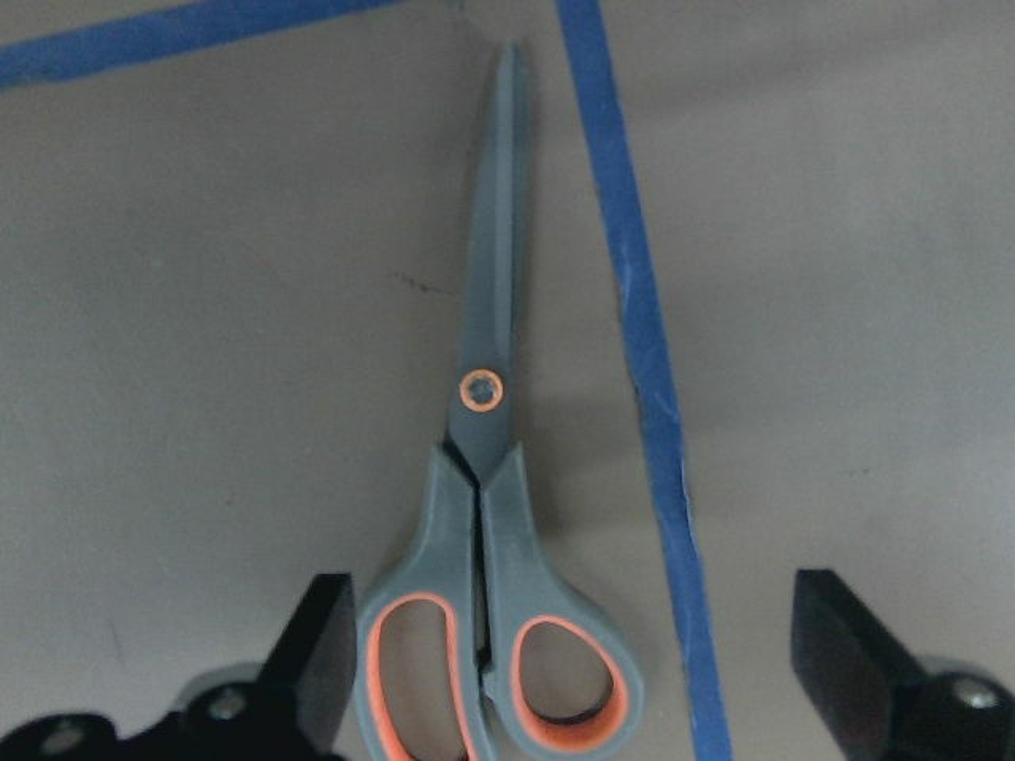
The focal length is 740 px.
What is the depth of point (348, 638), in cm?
13.3
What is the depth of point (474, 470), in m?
0.190
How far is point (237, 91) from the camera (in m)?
0.173
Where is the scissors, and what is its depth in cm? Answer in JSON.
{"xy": [478, 508], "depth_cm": 19.4}
